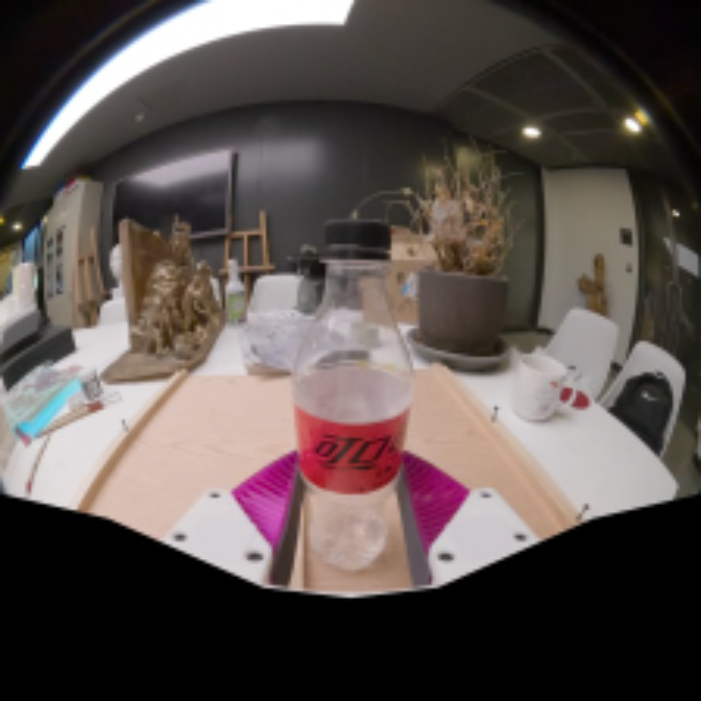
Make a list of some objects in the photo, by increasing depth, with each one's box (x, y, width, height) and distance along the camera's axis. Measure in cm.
- white mug: [513, 354, 63, 68], 33.5 cm
- wooden board: [84, 366, 492, 225], 35.1 cm
- grey plant saucer: [407, 329, 103, 43], 52.5 cm
- grey plant pot: [419, 269, 91, 88], 53.0 cm
- bronze figure sculpture: [103, 216, 122, 166], 56.0 cm
- cardboard box: [385, 228, 50, 97], 84.8 cm
- white chair: [247, 275, 53, 38], 182.6 cm
- black television screen: [113, 150, 119, 91], 190.2 cm
- wooden easel: [219, 210, 56, 90], 229.2 cm

